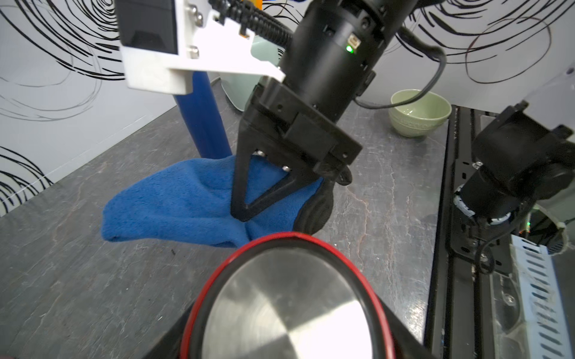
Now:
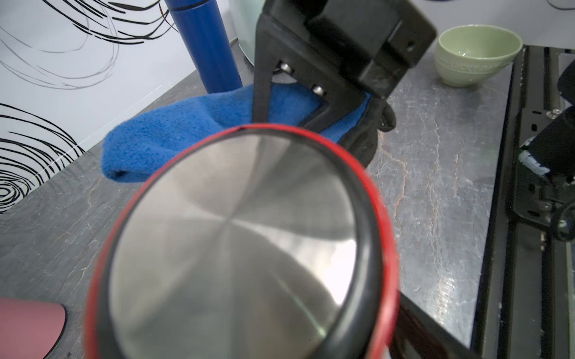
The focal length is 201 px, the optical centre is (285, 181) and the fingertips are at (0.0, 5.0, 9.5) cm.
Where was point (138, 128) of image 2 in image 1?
[136, 197]
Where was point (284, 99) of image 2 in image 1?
[260, 169]
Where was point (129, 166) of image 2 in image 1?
[129, 233]
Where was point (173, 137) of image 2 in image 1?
[166, 203]
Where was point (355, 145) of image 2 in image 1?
[315, 209]
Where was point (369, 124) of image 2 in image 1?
[325, 193]
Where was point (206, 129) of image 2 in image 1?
[194, 194]
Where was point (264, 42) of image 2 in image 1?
[245, 138]
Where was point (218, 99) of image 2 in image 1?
[205, 165]
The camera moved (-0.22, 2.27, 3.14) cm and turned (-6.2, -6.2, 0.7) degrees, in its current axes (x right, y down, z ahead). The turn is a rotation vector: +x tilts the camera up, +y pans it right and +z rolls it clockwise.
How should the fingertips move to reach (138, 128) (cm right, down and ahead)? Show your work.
In image 1: (136, 197)
Lens distortion: small, but non-square pixels can throw off triangulation
Depth ≈ 10.8 cm
Right of the camera = (x - centre x) × depth / focal length = (138 - 285) × 10.8 / 201 = -7.9 cm
Down from the camera = (y - centre y) × depth / focal length = (128 - 181) × 10.8 / 201 = -2.8 cm
Offset = (right, down, depth) - fingertips = (-7.9, -2.8, 10.8) - (0.0, 5.0, 9.5) = (-7.9, -7.8, 1.3) cm
If I closed now, would that point be between the fingertips? no
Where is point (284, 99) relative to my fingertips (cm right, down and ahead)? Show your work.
In image 1: (260, 169)
Lens distortion: small, but non-square pixels can throw off triangulation
Depth ≈ 12.4 cm
Right of the camera ≈ -0.1 cm
Down from the camera ≈ -4.7 cm
Offset = (right, down, depth) - fingertips = (-0.1, -4.7, 12.4) - (0.0, 5.0, 9.5) = (-0.1, -9.7, 2.9) cm
If I closed now, would that point be between the fingertips? no
